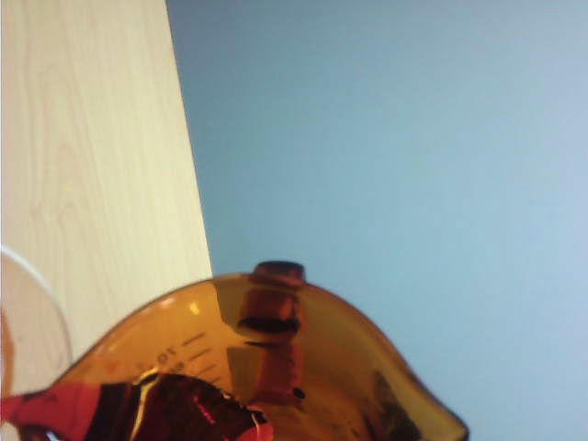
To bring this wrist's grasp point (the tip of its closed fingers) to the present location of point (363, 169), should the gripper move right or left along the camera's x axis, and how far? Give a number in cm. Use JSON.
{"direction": "right", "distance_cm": 8.2}

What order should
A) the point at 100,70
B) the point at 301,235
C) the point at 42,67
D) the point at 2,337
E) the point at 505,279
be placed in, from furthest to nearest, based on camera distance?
the point at 301,235, the point at 505,279, the point at 100,70, the point at 42,67, the point at 2,337

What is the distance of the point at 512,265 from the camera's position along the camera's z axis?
0.446m

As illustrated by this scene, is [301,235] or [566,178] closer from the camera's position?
[566,178]

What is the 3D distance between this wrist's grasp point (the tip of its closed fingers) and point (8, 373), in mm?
270

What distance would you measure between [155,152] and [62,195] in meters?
0.139

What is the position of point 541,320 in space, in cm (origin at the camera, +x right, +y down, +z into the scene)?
(25.6, 10.7, 44.4)

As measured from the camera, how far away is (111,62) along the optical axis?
41.7 cm

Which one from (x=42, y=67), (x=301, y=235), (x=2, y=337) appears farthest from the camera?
(x=301, y=235)

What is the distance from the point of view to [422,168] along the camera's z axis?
460 millimetres

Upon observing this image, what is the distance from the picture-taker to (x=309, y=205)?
19.74 inches

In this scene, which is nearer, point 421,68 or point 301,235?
point 421,68

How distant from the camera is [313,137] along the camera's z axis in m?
0.491

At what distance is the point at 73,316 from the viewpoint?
33.6cm

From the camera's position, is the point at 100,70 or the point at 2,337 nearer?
the point at 2,337

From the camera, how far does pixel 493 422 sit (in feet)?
1.542

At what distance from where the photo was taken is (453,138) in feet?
1.465

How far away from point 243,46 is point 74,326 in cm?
35.6

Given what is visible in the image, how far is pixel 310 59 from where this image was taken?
482 millimetres

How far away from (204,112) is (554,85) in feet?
1.276

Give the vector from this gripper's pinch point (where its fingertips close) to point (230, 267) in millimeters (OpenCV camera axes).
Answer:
(-81, 26, 446)

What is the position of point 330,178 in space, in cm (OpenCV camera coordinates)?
(3.6, -4.8, 49.0)

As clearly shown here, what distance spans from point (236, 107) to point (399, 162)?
208 millimetres

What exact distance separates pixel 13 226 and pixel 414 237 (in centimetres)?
37.6

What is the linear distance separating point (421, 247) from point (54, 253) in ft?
1.173

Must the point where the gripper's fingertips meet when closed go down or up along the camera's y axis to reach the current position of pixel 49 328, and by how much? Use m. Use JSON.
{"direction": "down", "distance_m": 0.045}

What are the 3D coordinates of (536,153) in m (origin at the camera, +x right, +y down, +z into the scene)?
(0.240, -0.066, 0.426)
